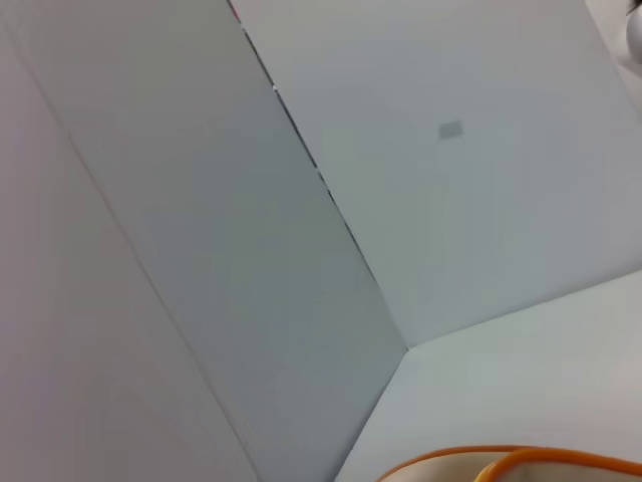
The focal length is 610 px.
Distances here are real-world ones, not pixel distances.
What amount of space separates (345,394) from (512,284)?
28.2 cm

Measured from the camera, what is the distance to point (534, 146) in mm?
772

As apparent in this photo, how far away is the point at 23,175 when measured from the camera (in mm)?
457

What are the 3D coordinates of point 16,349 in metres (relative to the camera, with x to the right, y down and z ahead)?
(-0.193, 0.069, 0.401)

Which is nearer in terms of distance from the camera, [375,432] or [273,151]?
[375,432]

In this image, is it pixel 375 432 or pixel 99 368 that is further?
pixel 375 432

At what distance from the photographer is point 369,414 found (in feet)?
2.452

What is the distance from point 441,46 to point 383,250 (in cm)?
28.6

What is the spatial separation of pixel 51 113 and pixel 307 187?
1.283 feet

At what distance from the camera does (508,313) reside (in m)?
0.836

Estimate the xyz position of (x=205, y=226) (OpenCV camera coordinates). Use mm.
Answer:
(-110, -18, 615)

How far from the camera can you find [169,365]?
0.504m

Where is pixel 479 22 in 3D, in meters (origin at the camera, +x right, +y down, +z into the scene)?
(0.202, -0.270, 0.752)

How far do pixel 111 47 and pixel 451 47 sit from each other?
1.349ft

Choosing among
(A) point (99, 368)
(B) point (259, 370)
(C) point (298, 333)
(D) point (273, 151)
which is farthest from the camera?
(D) point (273, 151)

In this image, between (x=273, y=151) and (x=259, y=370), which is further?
(x=273, y=151)

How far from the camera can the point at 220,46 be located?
0.774 metres

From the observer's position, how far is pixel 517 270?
0.822 metres

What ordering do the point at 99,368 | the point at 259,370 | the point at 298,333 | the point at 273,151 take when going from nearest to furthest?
the point at 99,368 < the point at 259,370 < the point at 298,333 < the point at 273,151

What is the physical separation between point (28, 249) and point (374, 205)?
1.712 ft

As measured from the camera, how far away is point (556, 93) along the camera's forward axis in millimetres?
746

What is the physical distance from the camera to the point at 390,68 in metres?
0.803

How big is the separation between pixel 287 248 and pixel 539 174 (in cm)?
33.4
